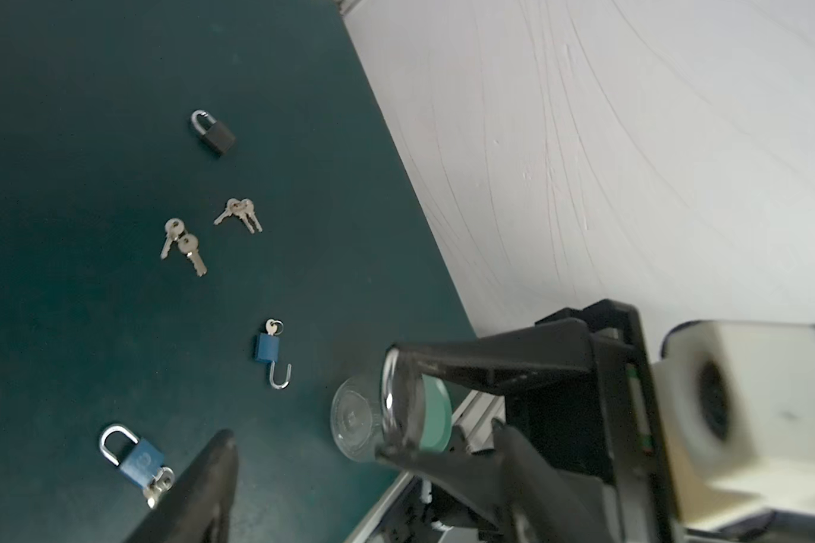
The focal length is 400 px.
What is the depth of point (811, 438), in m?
0.080
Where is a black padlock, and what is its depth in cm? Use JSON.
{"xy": [218, 136], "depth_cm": 45.7}
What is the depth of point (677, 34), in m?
0.531
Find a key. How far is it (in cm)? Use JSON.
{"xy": [186, 243], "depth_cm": 39.5}
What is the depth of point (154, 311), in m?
0.356
